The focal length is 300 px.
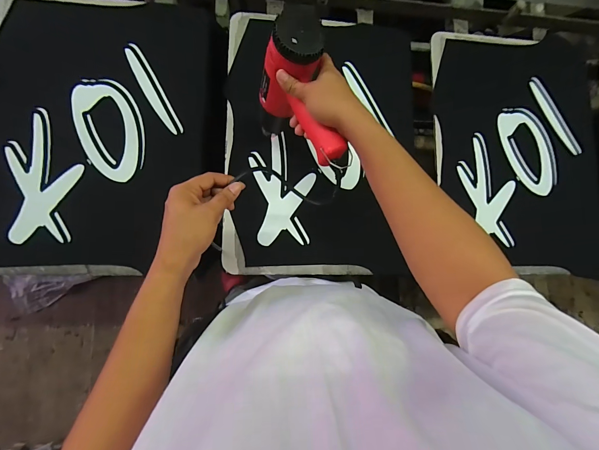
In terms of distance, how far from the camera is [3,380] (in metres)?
1.18

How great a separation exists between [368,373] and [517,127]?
0.72 m

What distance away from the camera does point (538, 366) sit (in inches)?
8.39

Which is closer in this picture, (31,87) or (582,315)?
(31,87)

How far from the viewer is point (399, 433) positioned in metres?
0.18

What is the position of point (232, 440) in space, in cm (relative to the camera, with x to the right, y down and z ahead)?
(-4.3, 13.9, 19.4)

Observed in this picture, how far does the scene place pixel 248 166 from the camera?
61.1cm

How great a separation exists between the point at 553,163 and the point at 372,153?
59.5cm

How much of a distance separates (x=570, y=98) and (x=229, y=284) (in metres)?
1.25

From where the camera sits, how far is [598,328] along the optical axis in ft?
4.93

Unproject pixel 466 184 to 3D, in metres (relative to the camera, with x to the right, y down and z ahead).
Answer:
(0.368, -0.089, 0.662)

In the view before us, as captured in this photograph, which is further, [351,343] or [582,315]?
[582,315]

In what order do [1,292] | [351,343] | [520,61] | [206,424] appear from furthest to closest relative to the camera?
[1,292] → [520,61] → [351,343] → [206,424]

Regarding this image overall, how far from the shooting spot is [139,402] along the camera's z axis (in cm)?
30.5

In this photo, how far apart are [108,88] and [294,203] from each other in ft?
1.41

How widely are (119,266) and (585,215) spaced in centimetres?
105.4

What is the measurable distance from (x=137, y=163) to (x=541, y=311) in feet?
2.12

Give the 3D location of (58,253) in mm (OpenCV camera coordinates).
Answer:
(-440, 53, 550)

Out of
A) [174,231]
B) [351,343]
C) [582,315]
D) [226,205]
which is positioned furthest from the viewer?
[582,315]

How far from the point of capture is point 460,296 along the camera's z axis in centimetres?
29.9

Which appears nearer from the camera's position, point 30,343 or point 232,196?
point 232,196

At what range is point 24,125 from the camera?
0.56m

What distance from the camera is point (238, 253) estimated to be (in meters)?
0.59
